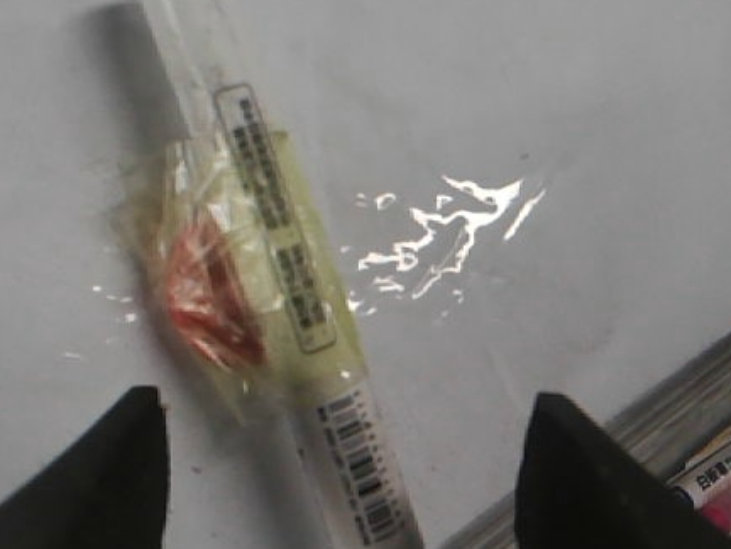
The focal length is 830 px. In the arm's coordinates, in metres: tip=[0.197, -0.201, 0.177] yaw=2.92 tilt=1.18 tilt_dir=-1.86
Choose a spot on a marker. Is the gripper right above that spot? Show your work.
Marker: pixel (266, 246)
Spot straight below the gripper: (321, 520)
Error right in the picture ≈ -0.015 m
Error up in the picture ≈ 0.025 m
Picture right, in the arm's axes = (cos(yaw), sin(yaw)) = (cos(2.92), sin(2.92)) = (-0.976, 0.220)
Picture up, in the arm's axes = (-sin(yaw), cos(yaw)) = (-0.220, -0.976)
Move = error right · picture right + error up · picture up = -0.015 · (-0.976, 0.220) + 0.025 · (-0.220, -0.976) = (0.009, -0.028) m
New position = tip + move = (0.197, -0.201) + (0.009, -0.028) = (0.206, -0.229) m
Length of the move = √(0.009² + (-0.028)²) = 0.029 m
Lined up (within 0.02 m)? 0.029 ≥ 0.02, so no
